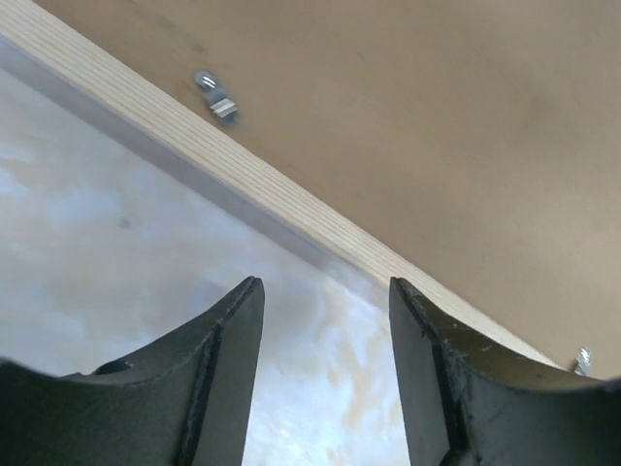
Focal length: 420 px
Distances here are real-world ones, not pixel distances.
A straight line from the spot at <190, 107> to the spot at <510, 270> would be 6 inches long.
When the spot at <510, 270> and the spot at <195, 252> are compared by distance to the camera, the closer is the spot at <195, 252>.
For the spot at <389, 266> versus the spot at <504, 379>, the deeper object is the spot at <389, 266>.
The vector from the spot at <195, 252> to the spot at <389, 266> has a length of 3 inches.
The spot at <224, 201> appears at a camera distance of 7 inches.
